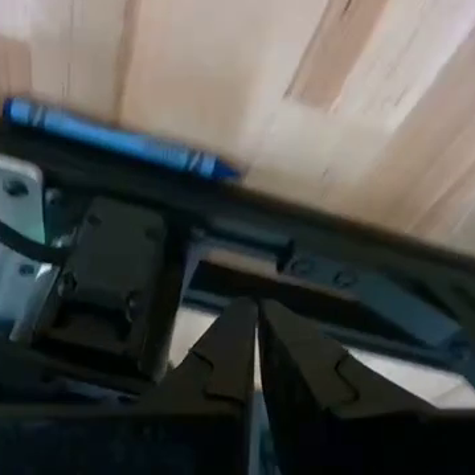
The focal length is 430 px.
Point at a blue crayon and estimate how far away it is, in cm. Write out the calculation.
Location: (24, 113)
Endpoints: (5, 106), (238, 175)
Size in the image = √((238 − 5)² + (175 − 106)²) = 243 px
Actual size ≈ 9.1 cm
Distance = focal length × actual size / size in the image = 430 × 9.1 / 243 = 16.1 cm
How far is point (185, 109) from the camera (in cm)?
15.7
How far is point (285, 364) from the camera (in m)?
0.079
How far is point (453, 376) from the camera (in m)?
0.288
